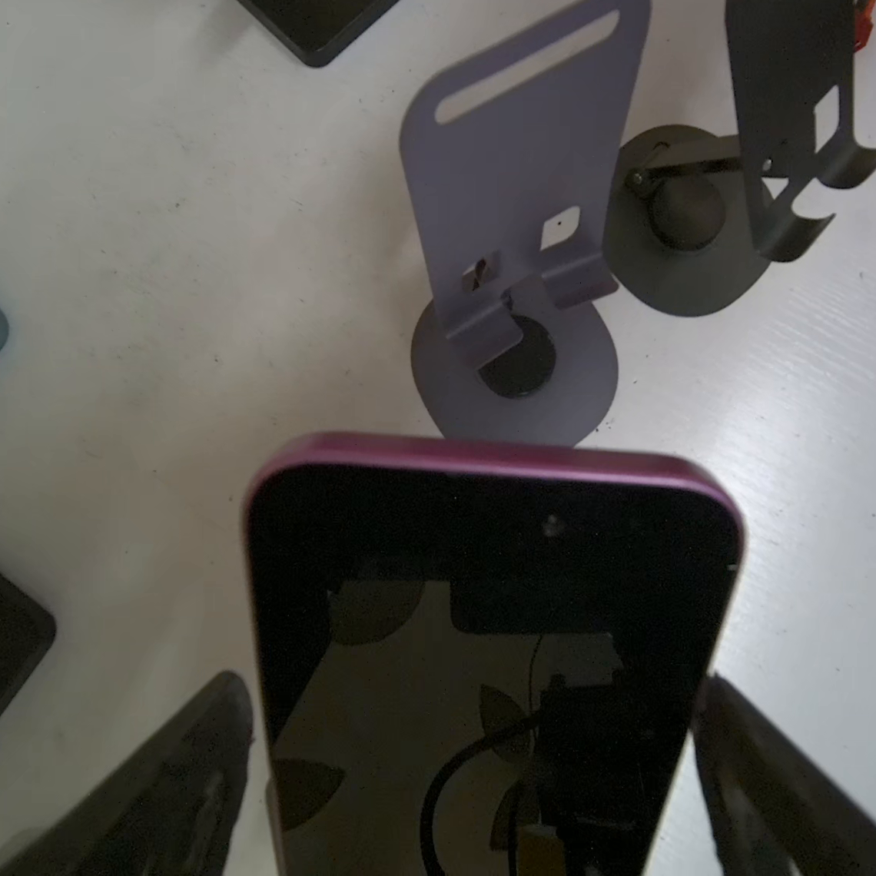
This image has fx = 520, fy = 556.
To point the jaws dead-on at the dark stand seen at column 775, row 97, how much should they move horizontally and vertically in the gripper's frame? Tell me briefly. The gripper should go 89 millimetres right and 97 millimetres up.
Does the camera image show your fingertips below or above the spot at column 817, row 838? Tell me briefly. The fingertips appear above the spot at column 817, row 838 in the camera image.
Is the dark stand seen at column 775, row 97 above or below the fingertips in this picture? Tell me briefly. The dark stand seen at column 775, row 97 appears above the fingertips in the picture.
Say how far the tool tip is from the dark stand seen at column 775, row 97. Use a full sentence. Measured at the fingertips, my distance to the dark stand seen at column 775, row 97 is 172 millimetres.
